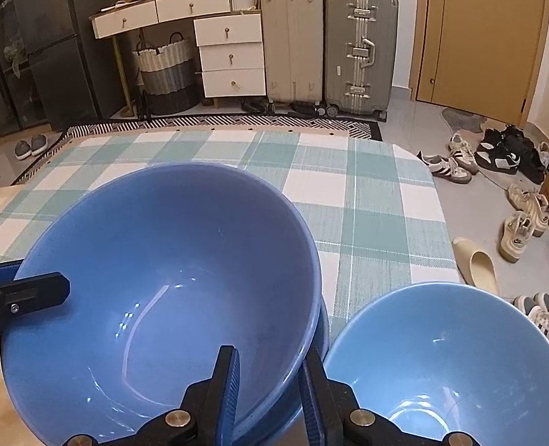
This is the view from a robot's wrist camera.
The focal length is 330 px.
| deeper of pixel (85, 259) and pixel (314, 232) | pixel (314, 232) |
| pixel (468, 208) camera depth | 1136 mm |
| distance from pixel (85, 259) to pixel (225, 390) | 152 mm |
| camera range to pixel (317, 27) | 1443 mm |
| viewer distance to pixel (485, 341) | 181 mm |
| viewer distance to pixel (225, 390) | 84 mm |
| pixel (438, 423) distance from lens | 181 mm |
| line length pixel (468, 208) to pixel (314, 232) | 1064 mm |
